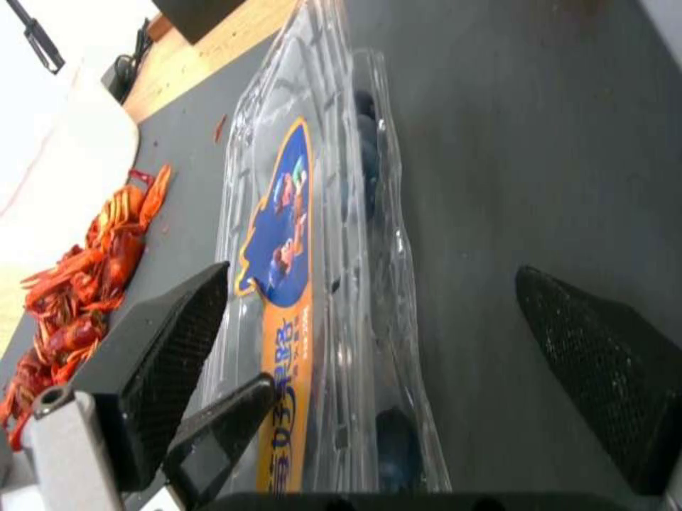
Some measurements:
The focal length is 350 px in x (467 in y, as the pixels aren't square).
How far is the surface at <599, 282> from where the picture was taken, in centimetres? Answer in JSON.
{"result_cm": 11.5}
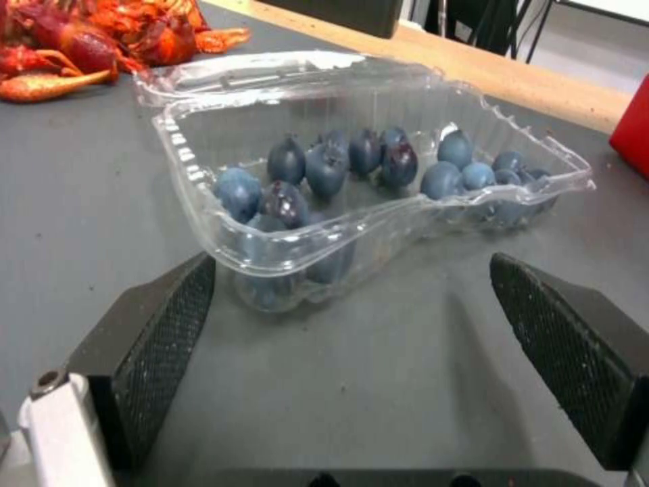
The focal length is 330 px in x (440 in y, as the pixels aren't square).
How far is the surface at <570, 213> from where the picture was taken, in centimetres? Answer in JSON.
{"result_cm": 20.1}
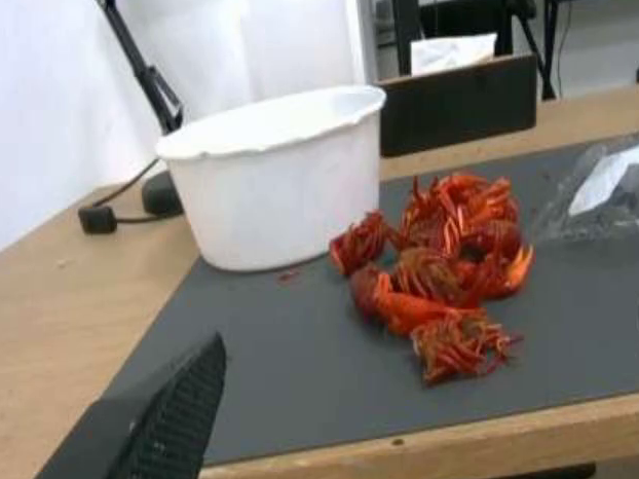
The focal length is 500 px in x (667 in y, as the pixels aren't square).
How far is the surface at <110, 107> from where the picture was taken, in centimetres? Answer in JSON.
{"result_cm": 90.0}
